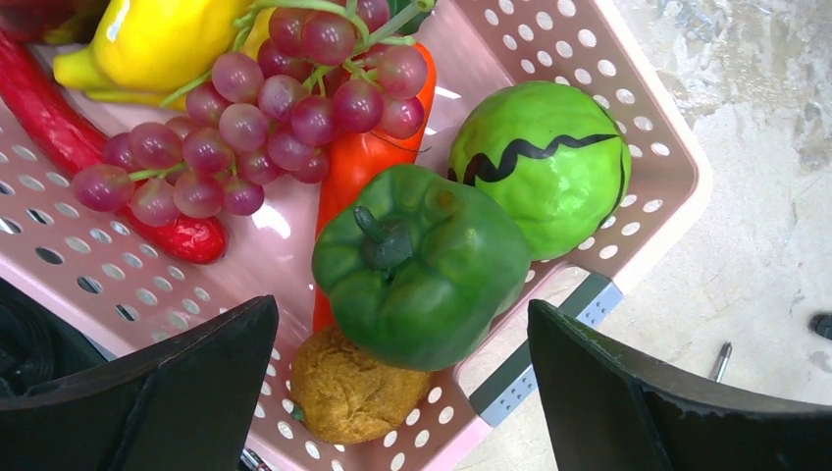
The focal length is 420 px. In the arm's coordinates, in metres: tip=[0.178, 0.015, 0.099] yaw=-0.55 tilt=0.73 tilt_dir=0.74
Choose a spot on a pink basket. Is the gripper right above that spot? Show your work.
Pink basket: at (648, 108)
Spot straight below the gripper: (400, 307)
Offset right in the image ~ 0.106 m
Offset up in the image ~ 0.074 m
Image right, in the arm's axes = (cos(yaw), sin(yaw)) = (cos(-0.55), sin(-0.55)) = (0.853, -0.523)
Image up, in the arm's axes = (-sin(yaw), cos(yaw)) = (0.523, 0.853)
Move = offset right * image right + offset up * image up = 0.106 * (0.853, -0.523) + 0.074 * (0.523, 0.853) = (0.129, 0.008) m
New position = tip + move = (0.178, 0.015) + (0.129, 0.008) = (0.307, 0.023) m
Length of the move = sqrt(0.129**2 + 0.008**2) = 0.129 m
Lined up (within 0.02 m)? 0.129 >= 0.02, so no
